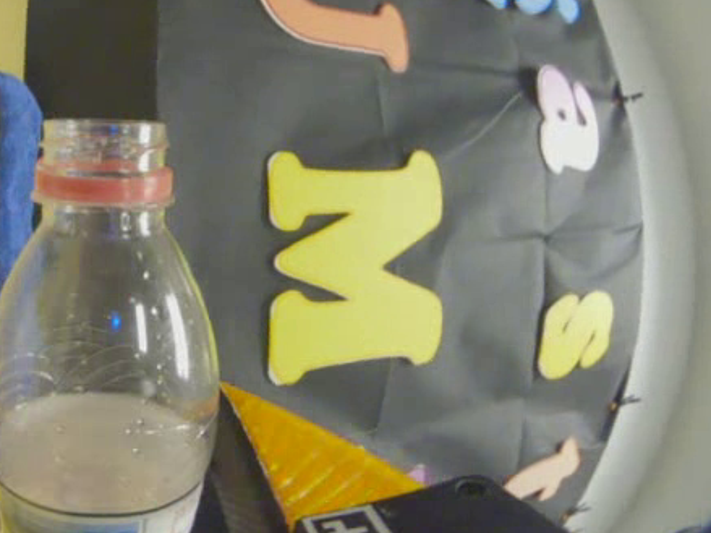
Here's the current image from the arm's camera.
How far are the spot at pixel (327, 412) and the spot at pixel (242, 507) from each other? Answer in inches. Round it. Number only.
29

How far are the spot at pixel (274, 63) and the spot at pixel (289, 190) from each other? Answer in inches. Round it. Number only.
9

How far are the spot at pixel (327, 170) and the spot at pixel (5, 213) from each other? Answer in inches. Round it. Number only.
20

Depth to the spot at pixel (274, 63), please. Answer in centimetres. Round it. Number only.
74

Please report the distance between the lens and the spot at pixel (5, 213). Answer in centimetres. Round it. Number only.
37

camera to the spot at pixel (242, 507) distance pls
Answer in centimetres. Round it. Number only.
10

